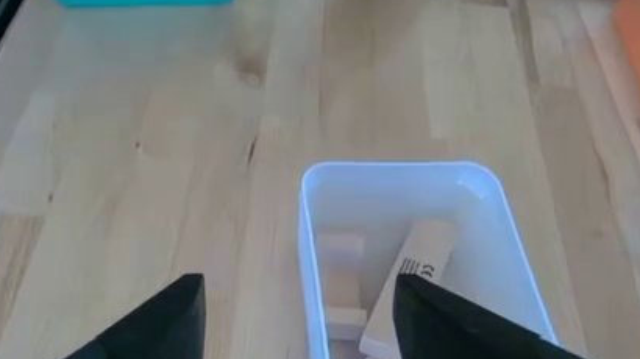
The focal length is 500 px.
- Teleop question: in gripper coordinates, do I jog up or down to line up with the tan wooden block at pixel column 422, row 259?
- In the gripper's own frame, the vertical direction toward the tan wooden block at pixel column 422, row 259 is down.
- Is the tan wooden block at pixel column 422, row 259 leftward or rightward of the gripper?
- It's right for the tan wooden block at pixel column 422, row 259.
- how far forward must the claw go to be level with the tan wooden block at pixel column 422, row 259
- 0.200 metres ahead.
